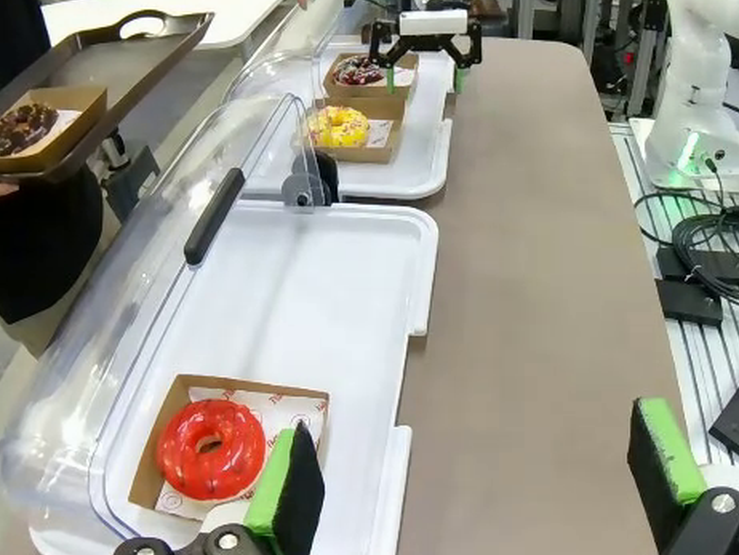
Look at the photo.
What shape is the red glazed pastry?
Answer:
It is a round ring with a hole in the middle.
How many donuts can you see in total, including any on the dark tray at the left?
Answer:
You can see four donuts.
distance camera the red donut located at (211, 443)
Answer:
Approx. 44.9 centimetres.
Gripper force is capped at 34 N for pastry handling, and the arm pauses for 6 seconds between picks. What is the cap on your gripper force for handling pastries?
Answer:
Your gripper force is capped at 34 N.
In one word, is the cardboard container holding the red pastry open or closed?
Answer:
Open
